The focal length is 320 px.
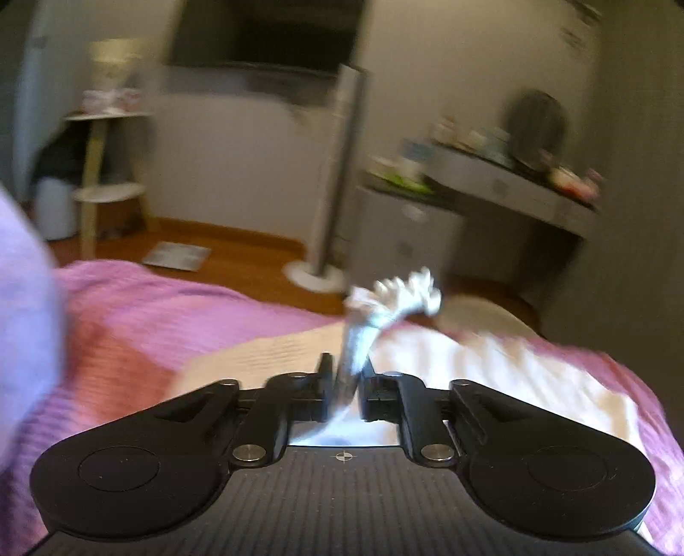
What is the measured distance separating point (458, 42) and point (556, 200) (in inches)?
35.12

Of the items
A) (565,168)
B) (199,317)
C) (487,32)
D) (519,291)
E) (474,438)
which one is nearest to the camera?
(474,438)

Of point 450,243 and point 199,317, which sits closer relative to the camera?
point 199,317

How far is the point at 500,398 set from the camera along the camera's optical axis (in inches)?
3.19

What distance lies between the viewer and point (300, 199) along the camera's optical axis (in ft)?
5.31

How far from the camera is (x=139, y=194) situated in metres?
1.41

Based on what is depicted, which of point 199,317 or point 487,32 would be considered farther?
point 487,32

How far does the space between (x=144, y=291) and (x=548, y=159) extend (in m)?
1.86

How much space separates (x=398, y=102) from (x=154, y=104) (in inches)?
50.23

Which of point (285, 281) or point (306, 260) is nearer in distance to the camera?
point (285, 281)

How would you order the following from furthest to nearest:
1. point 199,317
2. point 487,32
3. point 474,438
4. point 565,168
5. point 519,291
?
1. point 519,291
2. point 565,168
3. point 487,32
4. point 199,317
5. point 474,438

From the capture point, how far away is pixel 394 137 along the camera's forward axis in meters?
1.40

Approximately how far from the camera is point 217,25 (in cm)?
107.9

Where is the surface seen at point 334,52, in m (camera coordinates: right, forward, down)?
(-0.044, 1.205, -1.077)

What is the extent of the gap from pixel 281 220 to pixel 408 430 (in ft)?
5.52

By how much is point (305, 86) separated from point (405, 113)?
499mm

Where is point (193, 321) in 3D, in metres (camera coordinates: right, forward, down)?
(-0.180, 0.353, 0.044)

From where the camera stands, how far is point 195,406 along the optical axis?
7.8 centimetres

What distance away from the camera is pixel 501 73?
1212 mm

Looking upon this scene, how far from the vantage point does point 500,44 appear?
1.14 meters

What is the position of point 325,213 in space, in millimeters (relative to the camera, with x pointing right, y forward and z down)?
(-77, 1379, -311)

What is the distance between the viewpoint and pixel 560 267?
1438mm

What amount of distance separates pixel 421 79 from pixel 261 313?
1.39m
